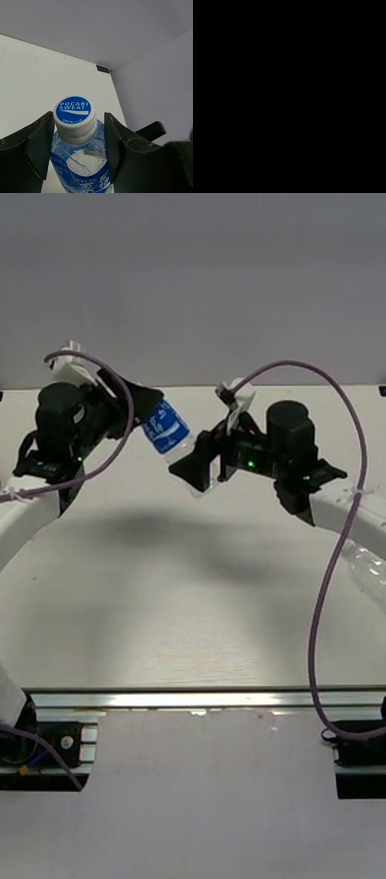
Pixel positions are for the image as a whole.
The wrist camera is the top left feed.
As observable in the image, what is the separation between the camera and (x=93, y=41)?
57.3cm

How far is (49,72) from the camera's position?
49.9 centimetres

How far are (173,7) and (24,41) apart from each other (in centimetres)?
47.7

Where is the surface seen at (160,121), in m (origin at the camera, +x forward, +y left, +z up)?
(0.745, -0.294, -0.116)

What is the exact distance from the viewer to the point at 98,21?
0.475 m

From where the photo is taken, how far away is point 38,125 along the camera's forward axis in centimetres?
10.4

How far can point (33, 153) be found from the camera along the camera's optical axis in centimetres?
8.1

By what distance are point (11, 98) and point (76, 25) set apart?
27.7cm

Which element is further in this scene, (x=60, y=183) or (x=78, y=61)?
(x=78, y=61)

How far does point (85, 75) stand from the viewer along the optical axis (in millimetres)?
651

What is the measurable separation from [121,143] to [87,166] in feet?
0.202

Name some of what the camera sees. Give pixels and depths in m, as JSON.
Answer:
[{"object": "bottle", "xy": [76, 120], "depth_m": 0.110}]

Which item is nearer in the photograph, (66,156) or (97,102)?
(66,156)

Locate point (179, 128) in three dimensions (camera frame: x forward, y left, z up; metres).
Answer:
(0.703, -0.356, -0.137)

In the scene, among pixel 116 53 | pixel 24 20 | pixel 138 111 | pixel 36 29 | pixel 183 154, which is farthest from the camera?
pixel 138 111

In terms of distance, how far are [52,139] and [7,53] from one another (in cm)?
37.3

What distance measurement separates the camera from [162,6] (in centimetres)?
49.9

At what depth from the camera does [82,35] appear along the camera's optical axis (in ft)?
1.710
